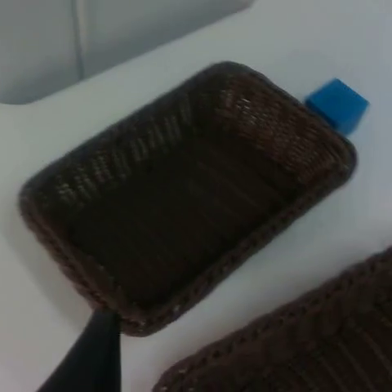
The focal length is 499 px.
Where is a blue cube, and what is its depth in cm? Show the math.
Location: (336, 103)
Endpoints: (319, 88), (359, 122)
Size in pixels = √((359 - 319)² + (122 - 88)²) = 52 px
Real size ≈ 5.8 cm
Distance = focal length × real size / size in pixels = 499 × 5.8 / 52 = 55.7 cm
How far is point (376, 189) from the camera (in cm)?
54.2
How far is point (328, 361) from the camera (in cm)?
42.4
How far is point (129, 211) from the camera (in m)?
0.512
